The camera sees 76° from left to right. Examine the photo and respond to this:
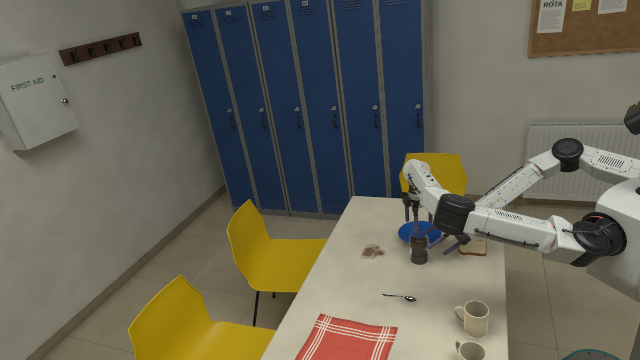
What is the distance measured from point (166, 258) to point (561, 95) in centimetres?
325.2

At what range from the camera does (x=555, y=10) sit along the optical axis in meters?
2.658

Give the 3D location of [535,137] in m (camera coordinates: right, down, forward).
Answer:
(1.569, -0.309, 2.987)

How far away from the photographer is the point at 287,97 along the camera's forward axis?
3.137 m

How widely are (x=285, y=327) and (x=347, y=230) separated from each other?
65.9 centimetres

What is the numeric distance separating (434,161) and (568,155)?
109.2cm

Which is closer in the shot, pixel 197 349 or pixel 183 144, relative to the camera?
pixel 197 349

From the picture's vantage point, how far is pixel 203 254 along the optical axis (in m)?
3.359

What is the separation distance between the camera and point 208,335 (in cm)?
192.2

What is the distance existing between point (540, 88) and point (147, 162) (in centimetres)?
303.3

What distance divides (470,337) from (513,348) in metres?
1.010

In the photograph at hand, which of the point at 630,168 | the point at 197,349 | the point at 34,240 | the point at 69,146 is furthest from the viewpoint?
the point at 69,146

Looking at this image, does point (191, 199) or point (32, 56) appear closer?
point (32, 56)

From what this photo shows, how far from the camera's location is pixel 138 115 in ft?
10.541

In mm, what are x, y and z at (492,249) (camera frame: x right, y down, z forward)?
(752, 303, 1788)

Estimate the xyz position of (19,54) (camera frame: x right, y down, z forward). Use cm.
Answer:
(-174.1, -72.7, 237.7)

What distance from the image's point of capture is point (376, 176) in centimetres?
319.0

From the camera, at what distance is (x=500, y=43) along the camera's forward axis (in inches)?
113.02

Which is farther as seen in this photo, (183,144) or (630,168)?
(183,144)

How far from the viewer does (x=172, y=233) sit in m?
3.614

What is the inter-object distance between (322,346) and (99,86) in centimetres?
245.2

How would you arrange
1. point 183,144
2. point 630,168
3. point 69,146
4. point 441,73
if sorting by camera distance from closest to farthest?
point 630,168
point 69,146
point 441,73
point 183,144

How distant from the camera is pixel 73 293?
9.056ft
